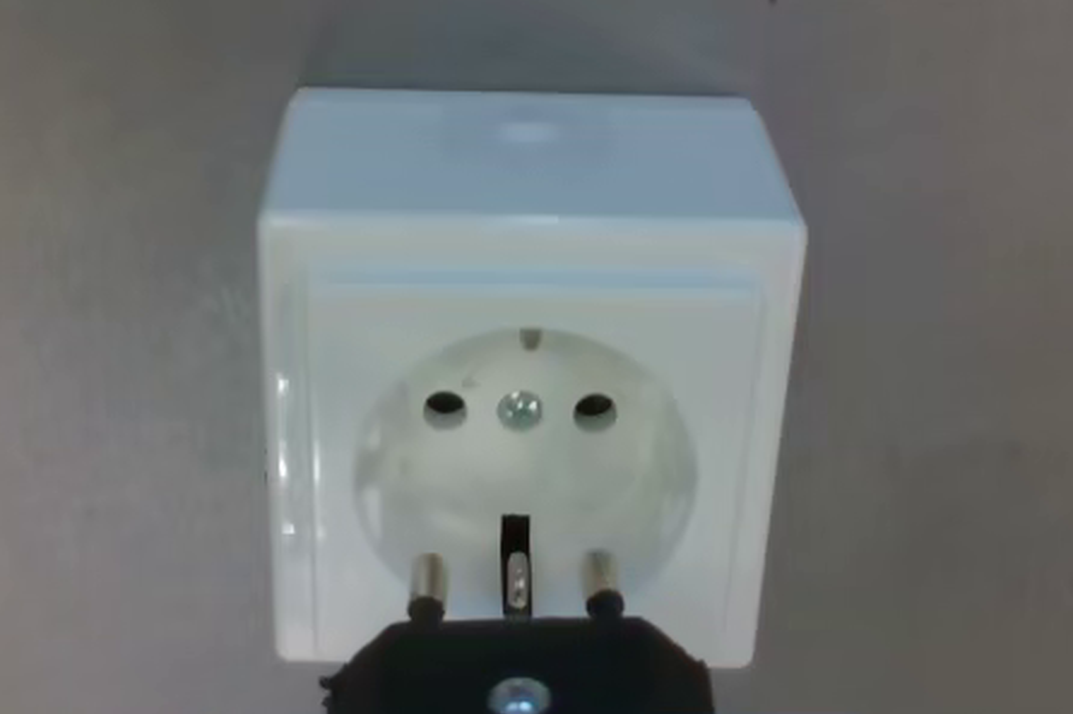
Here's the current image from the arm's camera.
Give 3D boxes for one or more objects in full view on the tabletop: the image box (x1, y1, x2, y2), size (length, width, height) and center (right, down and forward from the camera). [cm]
1. white power socket: [257, 89, 806, 666]; [5.8, 5.8, 5.3]; [-0.3, 0.0, 18.7] cm

